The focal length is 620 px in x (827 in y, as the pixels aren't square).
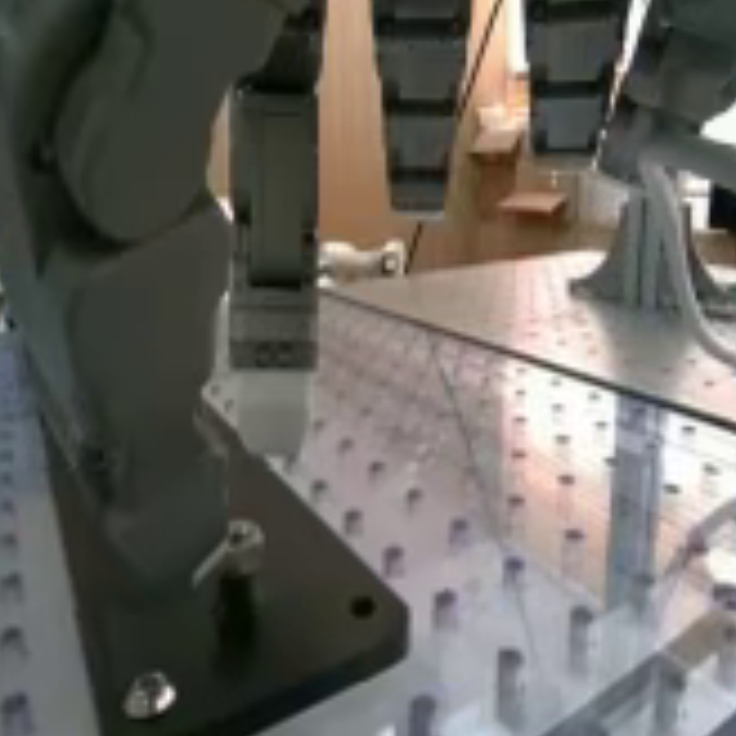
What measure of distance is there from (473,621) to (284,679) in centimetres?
5.1

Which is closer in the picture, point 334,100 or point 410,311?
point 410,311

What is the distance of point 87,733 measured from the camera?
126 millimetres

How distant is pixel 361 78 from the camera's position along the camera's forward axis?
3.014 meters

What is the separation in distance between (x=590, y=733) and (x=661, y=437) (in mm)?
153

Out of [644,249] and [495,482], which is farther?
[644,249]

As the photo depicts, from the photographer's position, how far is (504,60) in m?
3.286

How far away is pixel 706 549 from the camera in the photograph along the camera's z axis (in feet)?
0.577

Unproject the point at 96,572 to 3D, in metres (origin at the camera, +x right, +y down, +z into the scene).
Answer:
(-0.072, 0.041, 0.163)

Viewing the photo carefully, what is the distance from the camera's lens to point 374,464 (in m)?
0.237

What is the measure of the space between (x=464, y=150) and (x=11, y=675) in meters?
3.428

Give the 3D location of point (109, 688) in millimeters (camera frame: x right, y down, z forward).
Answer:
(-53, 50, 125)

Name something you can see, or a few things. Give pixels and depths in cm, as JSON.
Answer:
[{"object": "round screw", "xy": [150, 697], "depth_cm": 12.2}]

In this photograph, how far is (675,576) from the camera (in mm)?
165

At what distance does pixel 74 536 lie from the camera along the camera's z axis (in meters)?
0.180

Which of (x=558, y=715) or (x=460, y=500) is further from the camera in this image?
(x=460, y=500)

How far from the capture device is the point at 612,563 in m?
0.172

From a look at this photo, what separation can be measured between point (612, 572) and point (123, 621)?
5.05 inches
